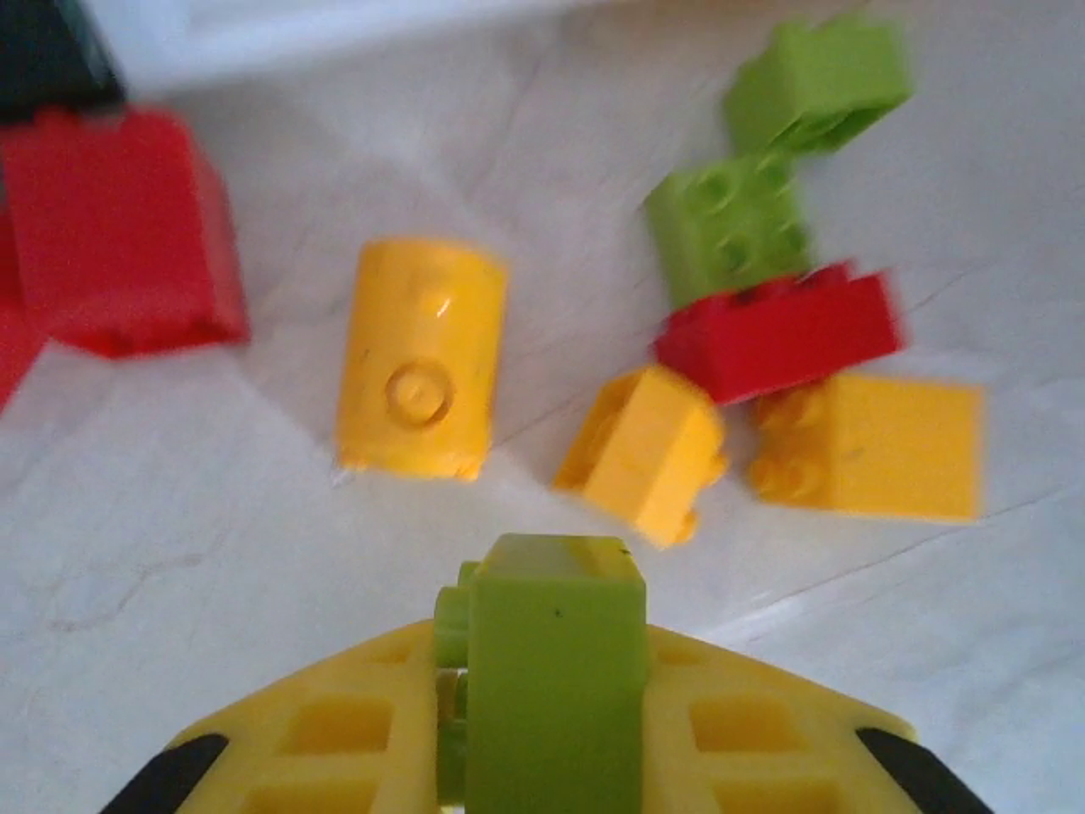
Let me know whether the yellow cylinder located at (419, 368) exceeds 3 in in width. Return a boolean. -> False
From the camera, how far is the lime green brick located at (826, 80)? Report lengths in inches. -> Around 6.0 in.
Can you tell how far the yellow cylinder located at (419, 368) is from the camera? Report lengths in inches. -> Around 5.2 in.
